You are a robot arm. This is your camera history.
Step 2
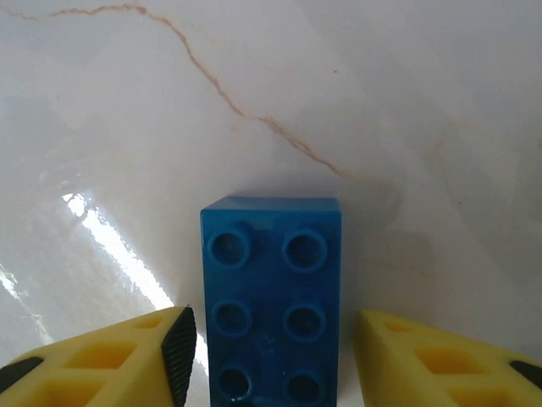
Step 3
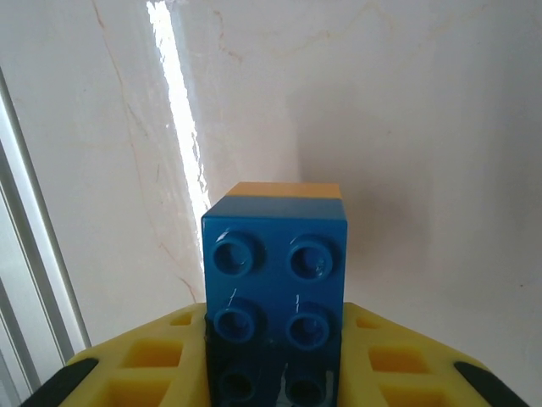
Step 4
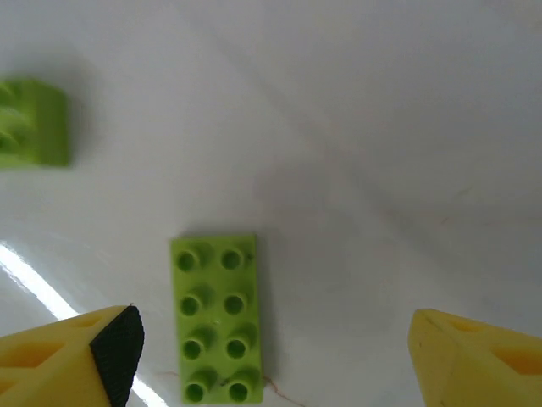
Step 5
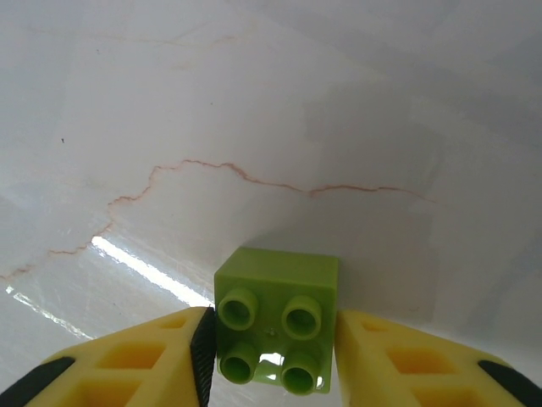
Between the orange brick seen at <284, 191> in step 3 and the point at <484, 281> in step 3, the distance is 111 mm.
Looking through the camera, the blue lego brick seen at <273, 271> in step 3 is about 72 mm away.
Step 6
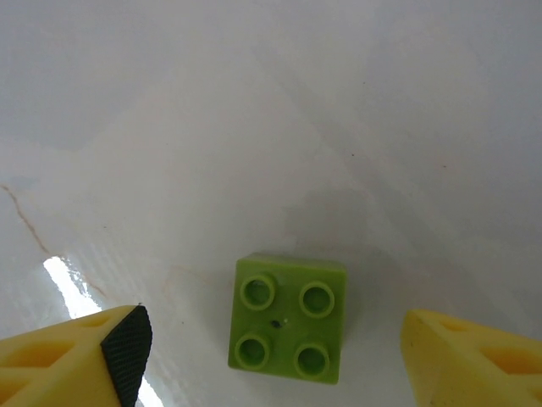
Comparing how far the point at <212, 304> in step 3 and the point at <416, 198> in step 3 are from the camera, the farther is the point at <416, 198> in step 3.
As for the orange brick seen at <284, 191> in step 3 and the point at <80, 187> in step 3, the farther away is the point at <80, 187> in step 3.
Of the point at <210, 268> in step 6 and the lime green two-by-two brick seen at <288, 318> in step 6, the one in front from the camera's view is the lime green two-by-two brick seen at <288, 318> in step 6.
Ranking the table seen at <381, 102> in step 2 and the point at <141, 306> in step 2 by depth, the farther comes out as the point at <141, 306> in step 2.
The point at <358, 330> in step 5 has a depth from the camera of 77 mm.
